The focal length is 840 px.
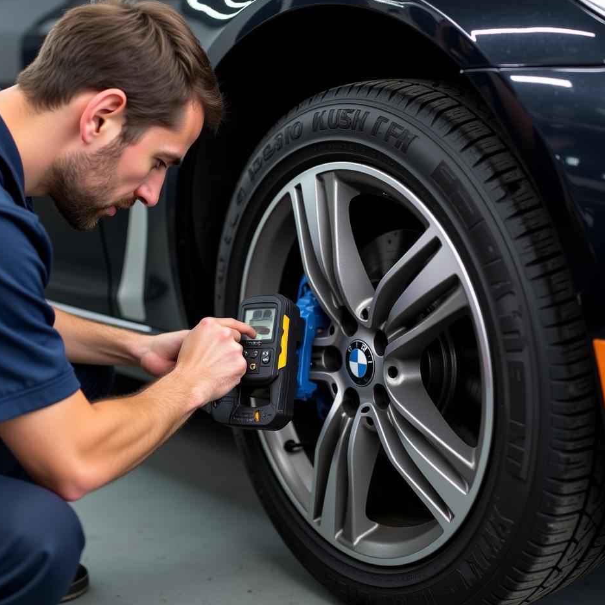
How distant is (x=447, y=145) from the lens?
1212 millimetres

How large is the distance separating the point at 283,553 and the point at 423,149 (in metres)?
0.90

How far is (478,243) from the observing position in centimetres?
116

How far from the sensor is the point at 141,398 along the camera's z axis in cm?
122

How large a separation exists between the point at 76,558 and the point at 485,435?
0.59 meters

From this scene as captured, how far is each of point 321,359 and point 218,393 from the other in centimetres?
23

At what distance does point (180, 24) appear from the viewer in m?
1.33

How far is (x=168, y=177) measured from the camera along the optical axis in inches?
64.7

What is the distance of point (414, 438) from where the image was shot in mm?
1317

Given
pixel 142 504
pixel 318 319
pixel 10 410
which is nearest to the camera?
pixel 10 410

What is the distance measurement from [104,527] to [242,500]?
1.06 ft

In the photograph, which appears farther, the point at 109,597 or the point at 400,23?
the point at 109,597

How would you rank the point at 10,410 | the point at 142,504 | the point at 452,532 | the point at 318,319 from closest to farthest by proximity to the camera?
the point at 10,410 → the point at 452,532 → the point at 318,319 → the point at 142,504

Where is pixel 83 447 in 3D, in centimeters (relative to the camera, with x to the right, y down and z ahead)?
(-28, 19, 109)

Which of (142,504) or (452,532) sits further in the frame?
(142,504)

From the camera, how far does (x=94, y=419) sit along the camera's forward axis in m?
1.11

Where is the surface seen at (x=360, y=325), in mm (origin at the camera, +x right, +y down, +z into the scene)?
(96, 38, 1397)

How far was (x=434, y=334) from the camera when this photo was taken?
129 cm

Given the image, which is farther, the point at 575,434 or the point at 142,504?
the point at 142,504

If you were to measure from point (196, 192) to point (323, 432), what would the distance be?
0.57 meters

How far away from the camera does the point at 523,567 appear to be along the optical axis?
1164 mm

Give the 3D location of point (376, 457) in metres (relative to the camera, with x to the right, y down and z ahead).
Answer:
(0.13, 0.27, 1.45)

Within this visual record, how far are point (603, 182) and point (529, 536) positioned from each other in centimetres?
48
